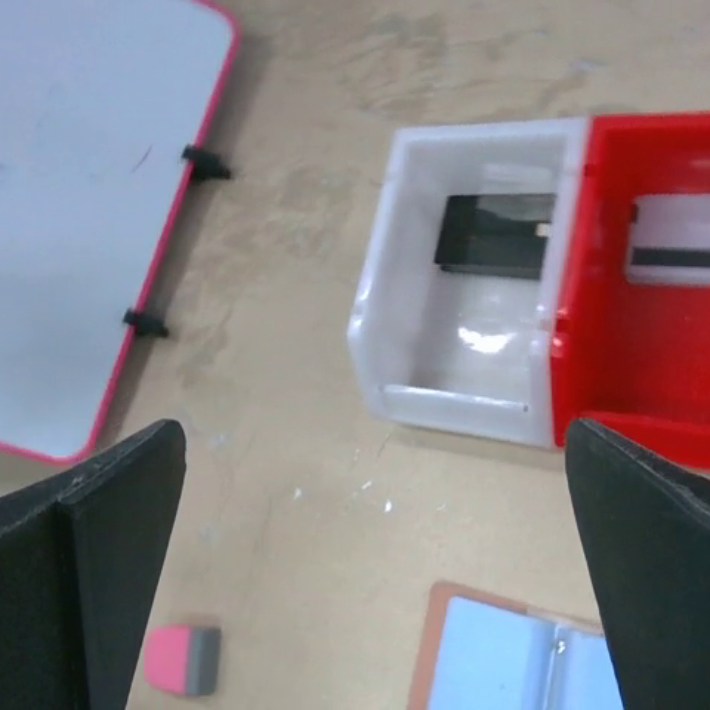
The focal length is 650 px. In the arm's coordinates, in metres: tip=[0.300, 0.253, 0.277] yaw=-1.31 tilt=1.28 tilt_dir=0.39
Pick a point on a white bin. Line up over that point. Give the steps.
White bin: pixel (448, 332)
Going straight down, the gripper lands at: (558, 537)
Offset right in the picture ≈ -0.059 m
Offset up in the picture ≈ 0.139 m
Picture right, in the arm's axes = (cos(yaw), sin(yaw)) = (cos(-1.31), sin(-1.31)) = (0.258, -0.966)
Picture up, in the arm's axes = (-sin(yaw), cos(yaw)) = (0.966, 0.258)
Move = offset right × picture right + offset up × picture up = -0.059 × (0.258, -0.966) + 0.139 × (0.966, 0.258) = (0.119, 0.093) m
Goal = tip + move = (0.300, 0.253) + (0.119, 0.093) = (0.419, 0.346) m
Length of the move = √(0.119² + 0.093²) = 0.151 m
Lined up to begin with (within 0.02 m)? 0.151 ≥ 0.02, so no
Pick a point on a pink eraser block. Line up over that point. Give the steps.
Pink eraser block: pixel (182, 647)
Going straight down, the gripper lands at: (558, 537)
Offset right in the picture ≈ -0.258 m
Offset up in the picture ≈ -0.064 m
Picture right, in the arm's axes = (cos(yaw), sin(yaw)) = (cos(-1.31), sin(-1.31)) = (0.258, -0.966)
Picture up, in the arm's axes = (-sin(yaw), cos(yaw)) = (0.966, 0.258)
Move = offset right × picture right + offset up × picture up = -0.258 × (0.258, -0.966) + (-0.064) × (0.966, 0.258) = (-0.128, 0.233) m
Goal = tip + move = (0.300, 0.253) + (-0.128, 0.233) = (0.172, 0.486) m
Length of the move = √((-0.128)² + 0.233²) = 0.266 m
Lined up to begin with (within 0.02 m)? 0.266 ≥ 0.02, so no
